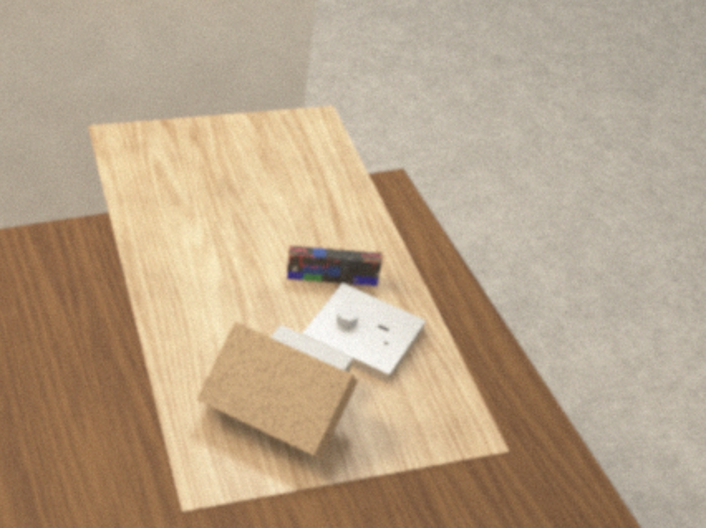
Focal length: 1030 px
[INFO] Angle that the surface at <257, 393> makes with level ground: 35°
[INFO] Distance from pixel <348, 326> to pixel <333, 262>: 0.08 meters
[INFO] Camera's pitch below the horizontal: 42°
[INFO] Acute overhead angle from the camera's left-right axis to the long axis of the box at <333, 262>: 2°
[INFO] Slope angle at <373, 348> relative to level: 0°
